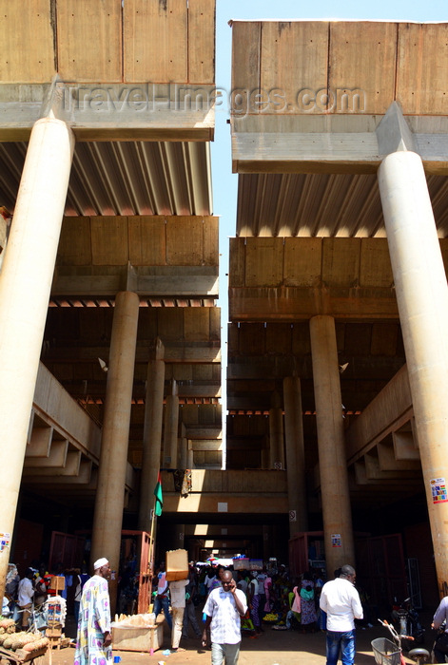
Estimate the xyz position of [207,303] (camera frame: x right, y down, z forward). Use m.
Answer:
(-0.72, -1.29, 23.42)

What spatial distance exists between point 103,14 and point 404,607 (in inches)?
635

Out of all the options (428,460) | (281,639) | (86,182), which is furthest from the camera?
(86,182)

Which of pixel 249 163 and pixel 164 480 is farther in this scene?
pixel 164 480

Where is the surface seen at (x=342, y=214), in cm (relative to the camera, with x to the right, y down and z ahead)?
(400, -399, 1775)

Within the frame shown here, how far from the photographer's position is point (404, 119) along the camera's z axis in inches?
529

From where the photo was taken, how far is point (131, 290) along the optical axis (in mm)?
20516

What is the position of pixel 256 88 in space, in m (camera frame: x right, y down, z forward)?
(0.83, -6.29, 13.59)

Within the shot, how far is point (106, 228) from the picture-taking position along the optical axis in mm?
20484

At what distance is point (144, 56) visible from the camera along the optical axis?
13.2 meters

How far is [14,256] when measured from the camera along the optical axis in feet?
36.4

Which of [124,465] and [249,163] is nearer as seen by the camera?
[249,163]

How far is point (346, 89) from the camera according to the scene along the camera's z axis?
13586 millimetres

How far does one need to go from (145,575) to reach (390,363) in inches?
646

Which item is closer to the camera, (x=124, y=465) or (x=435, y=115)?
(x=435, y=115)

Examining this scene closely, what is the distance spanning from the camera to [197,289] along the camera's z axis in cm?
2094

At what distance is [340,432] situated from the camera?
19328 mm

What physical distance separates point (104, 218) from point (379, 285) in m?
11.2

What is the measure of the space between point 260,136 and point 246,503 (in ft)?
59.5

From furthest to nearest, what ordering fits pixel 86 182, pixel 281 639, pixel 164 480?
1. pixel 164 480
2. pixel 86 182
3. pixel 281 639

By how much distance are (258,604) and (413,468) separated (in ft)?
19.5

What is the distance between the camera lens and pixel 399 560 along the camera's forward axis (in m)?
16.4

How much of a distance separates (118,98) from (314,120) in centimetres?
505
